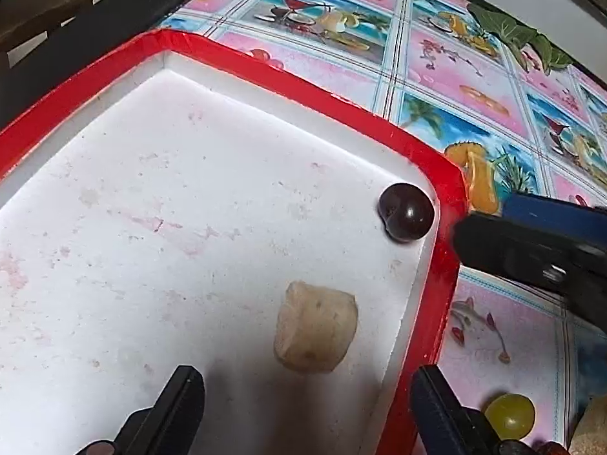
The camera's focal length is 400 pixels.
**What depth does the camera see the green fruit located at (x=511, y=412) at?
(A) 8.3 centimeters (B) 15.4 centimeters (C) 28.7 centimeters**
B

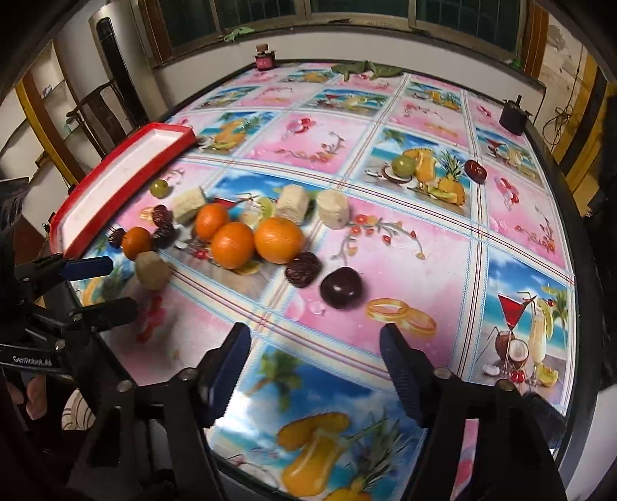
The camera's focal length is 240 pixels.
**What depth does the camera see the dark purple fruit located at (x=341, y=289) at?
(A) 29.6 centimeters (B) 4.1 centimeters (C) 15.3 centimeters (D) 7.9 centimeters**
C

